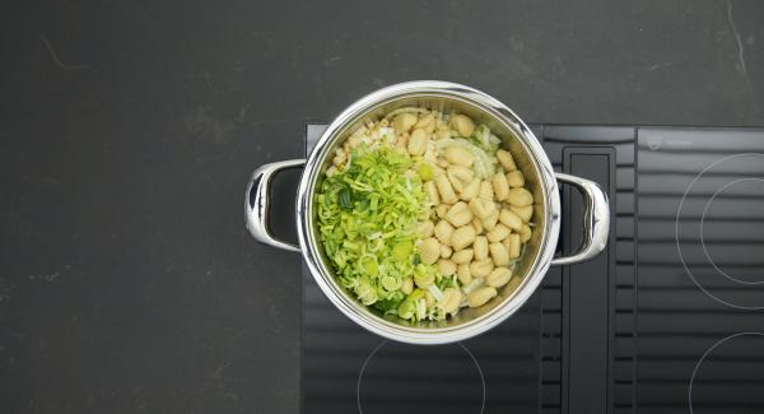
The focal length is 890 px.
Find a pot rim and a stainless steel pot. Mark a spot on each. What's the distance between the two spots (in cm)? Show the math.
Pot rim: pixel (362, 310), depth ≈ 84.8 cm
Stainless steel pot: pixel (525, 162), depth ≈ 86.7 cm
Gap in the image plane ≈ 21.3 cm
Depth gap = 86.7 - 84.8 = 1.9 cm
Total distance = √(gap in the image plane² + depth gap²) = √(21.3² + 1.9²) = 21.4 cm
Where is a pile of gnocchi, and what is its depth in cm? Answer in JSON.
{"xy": [456, 204], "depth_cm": 88.2}
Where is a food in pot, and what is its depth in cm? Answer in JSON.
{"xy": [423, 214], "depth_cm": 88.3}
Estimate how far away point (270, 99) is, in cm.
107.7
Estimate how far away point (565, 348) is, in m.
0.953
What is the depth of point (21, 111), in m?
1.086
